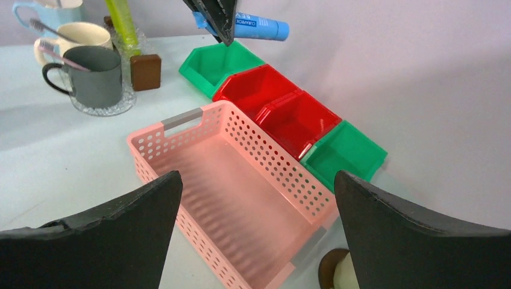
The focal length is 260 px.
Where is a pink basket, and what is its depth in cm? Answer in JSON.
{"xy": [258, 207], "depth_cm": 46.0}
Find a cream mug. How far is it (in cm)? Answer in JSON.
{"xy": [91, 35], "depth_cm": 55.1}
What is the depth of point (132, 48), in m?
0.564
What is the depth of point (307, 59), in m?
0.737
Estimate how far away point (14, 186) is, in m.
0.367
